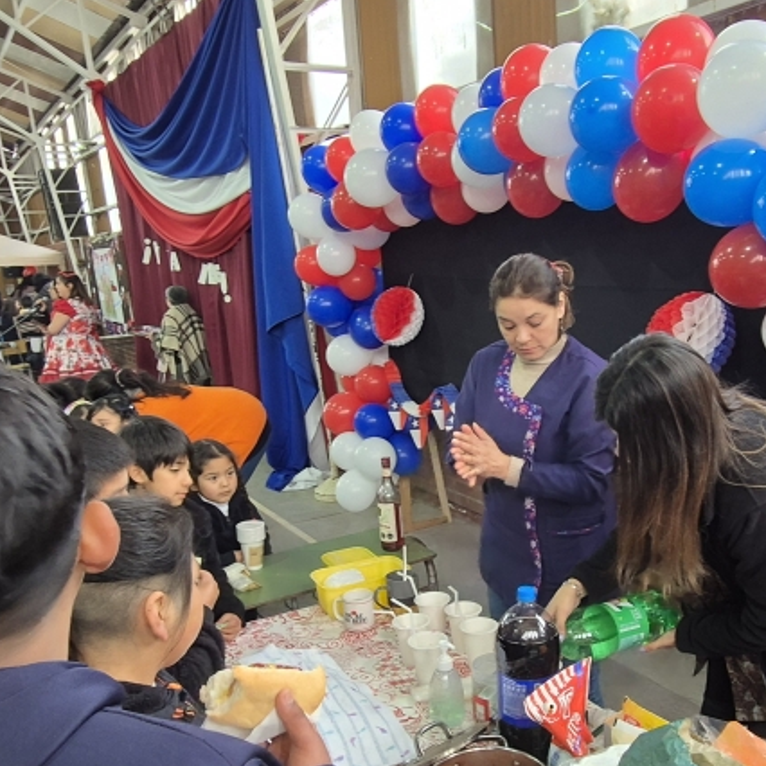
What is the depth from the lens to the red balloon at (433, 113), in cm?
339.6
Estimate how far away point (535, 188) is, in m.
3.140
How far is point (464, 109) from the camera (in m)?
3.230
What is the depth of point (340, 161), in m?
4.070
